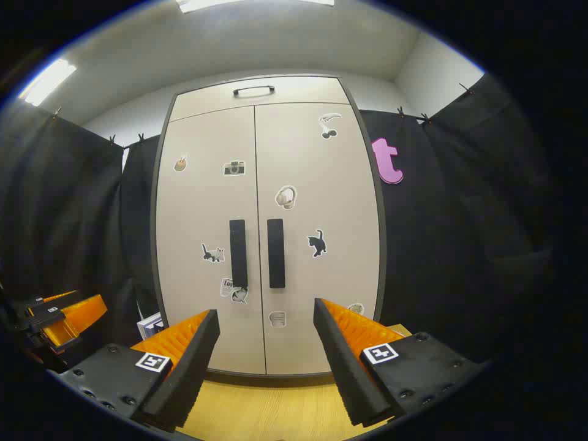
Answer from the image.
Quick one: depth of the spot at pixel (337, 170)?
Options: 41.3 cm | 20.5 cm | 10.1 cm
41.3 cm
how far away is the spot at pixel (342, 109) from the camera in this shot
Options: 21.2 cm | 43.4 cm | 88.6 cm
43.4 cm
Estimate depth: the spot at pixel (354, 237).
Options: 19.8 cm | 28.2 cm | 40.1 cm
40.1 cm
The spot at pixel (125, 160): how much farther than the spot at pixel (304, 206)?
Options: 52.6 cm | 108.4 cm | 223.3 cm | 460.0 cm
52.6 cm
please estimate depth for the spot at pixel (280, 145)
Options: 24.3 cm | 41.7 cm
41.7 cm
